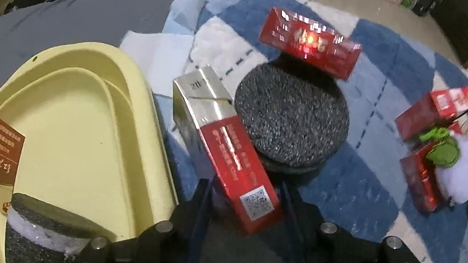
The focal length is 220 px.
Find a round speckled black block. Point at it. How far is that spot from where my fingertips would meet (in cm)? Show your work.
Where the fingertips would meet: pixel (248, 185), depth ≈ 13.1 cm
Round speckled black block: pixel (293, 110), depth ≈ 11.0 cm
Forward = object depth − fingertip depth = 11.0 − 13.1 = -2.1 cm
Right of the fingertips ≈ 2.2 cm
Down from the fingertips ≈ -4.3 cm
Total distance = √(forward² + right² + down²) = √((-2.1)² + 2.2² + (-4.3)²) = 5.3 cm
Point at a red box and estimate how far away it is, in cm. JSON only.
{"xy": [306, 39], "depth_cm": 10.1}
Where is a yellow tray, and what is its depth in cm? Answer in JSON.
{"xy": [80, 103], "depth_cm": 14.9}
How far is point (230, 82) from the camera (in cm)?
15.8
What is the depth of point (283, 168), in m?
0.108
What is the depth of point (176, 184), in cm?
13.6
